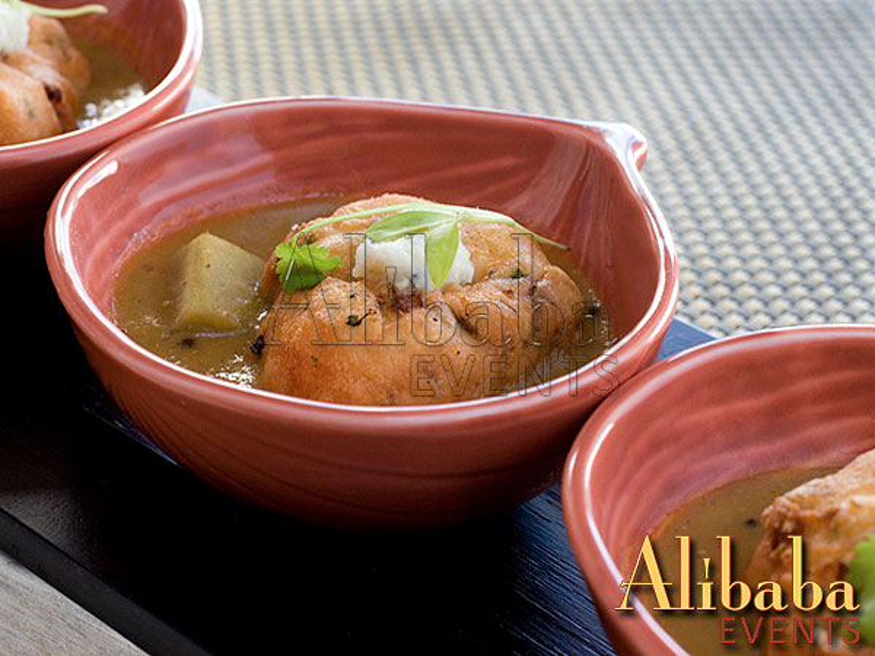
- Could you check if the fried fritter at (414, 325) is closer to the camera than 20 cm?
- No.
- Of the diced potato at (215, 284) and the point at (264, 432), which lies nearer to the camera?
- The point at (264, 432).
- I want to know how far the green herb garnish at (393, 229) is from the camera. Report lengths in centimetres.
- 32.0 cm.
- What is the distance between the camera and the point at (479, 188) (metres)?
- 0.375 m.
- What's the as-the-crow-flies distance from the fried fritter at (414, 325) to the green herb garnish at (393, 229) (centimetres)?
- 1.9 cm.
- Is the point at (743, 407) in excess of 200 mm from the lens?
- Yes.
